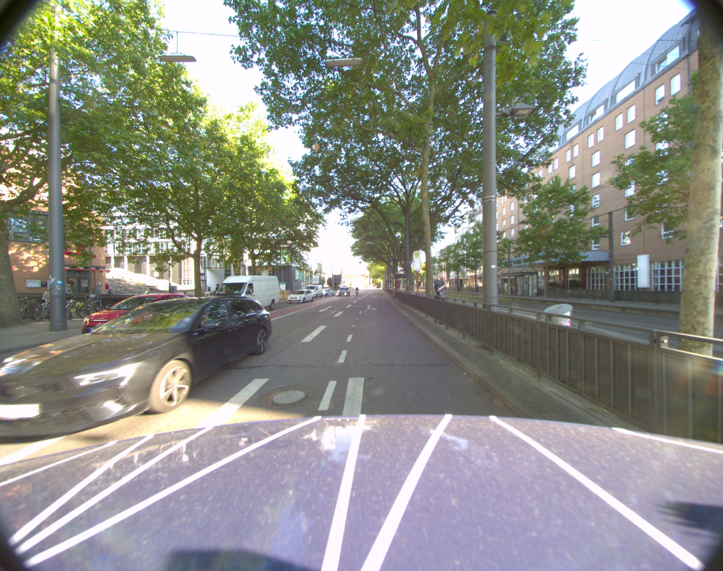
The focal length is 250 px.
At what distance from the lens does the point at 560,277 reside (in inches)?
1577

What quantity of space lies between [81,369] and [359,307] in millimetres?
16875

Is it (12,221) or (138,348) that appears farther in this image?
(12,221)

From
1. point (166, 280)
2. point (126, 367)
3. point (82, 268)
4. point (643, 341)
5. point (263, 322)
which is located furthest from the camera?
point (166, 280)

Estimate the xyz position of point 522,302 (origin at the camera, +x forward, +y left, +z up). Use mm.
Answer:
(22636, -14264, -1311)

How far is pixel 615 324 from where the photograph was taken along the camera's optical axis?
34.3 feet

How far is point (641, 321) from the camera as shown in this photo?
11.3 metres

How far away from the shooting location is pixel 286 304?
86.8ft

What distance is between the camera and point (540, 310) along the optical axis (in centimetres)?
1663

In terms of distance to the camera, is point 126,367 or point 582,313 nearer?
point 126,367

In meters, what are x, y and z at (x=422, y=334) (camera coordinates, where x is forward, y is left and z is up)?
(7.89, -1.84, -1.45)

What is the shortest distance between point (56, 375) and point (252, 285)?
1359 centimetres

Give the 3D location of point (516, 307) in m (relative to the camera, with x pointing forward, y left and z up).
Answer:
(18.33, -11.11, -1.39)

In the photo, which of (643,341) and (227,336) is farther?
(643,341)

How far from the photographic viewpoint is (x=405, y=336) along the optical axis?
27.2 ft

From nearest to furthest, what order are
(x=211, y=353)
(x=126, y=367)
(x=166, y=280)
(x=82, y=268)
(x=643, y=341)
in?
(x=126, y=367)
(x=211, y=353)
(x=643, y=341)
(x=82, y=268)
(x=166, y=280)

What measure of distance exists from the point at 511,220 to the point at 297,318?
5527 cm

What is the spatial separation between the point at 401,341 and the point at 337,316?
24.1ft

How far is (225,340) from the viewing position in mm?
4452

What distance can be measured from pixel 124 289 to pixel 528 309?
5873 cm

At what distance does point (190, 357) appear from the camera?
375 centimetres

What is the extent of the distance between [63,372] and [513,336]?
5.80 meters

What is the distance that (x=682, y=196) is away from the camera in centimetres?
1209
